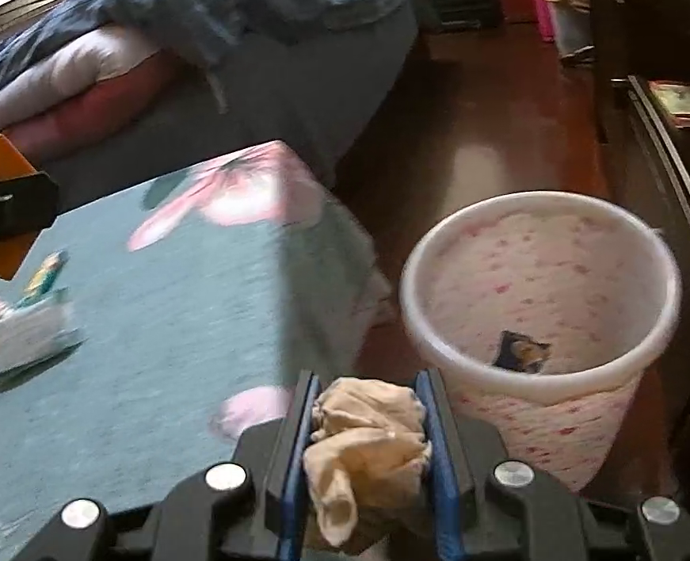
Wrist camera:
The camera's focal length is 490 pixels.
Input: Which one's nearer, point (329, 26) or point (89, 164)?
Output: point (89, 164)
Input: Is the separation between point (388, 122) and the camera under 390 centimeters? (Y/N)
Output: Y
Input: Distance from point (569, 137) to point (388, 122), in centimetres?
Output: 65.5
Input: Guess how far point (128, 524) is from the lens. Give it in centimetres.
Output: 6.9
